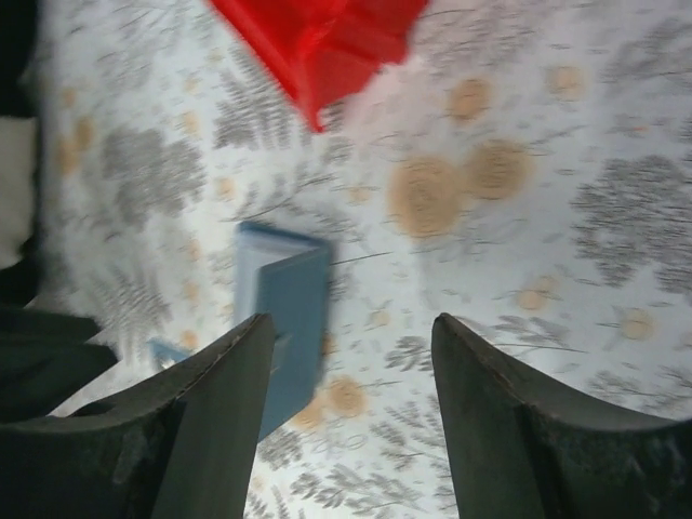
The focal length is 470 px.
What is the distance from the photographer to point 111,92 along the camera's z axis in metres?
0.390

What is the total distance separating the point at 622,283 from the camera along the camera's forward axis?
213 mm

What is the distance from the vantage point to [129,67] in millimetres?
374

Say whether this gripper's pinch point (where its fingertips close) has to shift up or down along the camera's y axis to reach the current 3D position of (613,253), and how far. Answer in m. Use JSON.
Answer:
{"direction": "up", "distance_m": 0.023}

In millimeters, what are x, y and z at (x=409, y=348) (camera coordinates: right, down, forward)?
(38, 53, 278)

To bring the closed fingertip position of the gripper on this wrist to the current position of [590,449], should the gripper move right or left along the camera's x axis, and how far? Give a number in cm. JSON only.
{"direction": "right", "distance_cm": 2.4}

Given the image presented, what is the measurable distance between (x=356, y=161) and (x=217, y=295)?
0.518 ft

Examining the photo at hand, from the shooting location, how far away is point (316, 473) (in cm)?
33.4

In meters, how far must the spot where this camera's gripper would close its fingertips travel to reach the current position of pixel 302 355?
0.156

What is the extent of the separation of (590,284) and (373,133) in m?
0.140

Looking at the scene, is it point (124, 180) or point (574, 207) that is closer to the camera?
point (574, 207)

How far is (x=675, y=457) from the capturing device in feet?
0.132

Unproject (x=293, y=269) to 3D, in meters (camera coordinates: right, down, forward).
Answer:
(-0.031, 0.006, 0.275)

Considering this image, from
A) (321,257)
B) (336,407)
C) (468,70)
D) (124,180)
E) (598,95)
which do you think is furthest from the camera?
(124,180)

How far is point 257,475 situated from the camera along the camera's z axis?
36.9cm

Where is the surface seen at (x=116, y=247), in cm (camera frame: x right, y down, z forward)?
(-20.7, -1.1, 42.2)

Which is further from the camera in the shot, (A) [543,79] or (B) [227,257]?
(B) [227,257]

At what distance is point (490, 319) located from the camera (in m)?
0.249

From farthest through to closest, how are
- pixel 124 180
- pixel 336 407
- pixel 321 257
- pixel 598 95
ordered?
pixel 124 180 > pixel 336 407 > pixel 321 257 > pixel 598 95

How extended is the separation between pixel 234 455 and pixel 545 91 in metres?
0.206

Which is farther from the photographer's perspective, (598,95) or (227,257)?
(227,257)

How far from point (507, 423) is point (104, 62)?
1.420ft

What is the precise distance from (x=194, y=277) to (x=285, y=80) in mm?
187

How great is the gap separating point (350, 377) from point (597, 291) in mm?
157

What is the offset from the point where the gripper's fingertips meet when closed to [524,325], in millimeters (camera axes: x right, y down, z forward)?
(91, 14, 90)

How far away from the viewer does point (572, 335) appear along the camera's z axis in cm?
22.8

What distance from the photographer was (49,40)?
42.7 cm
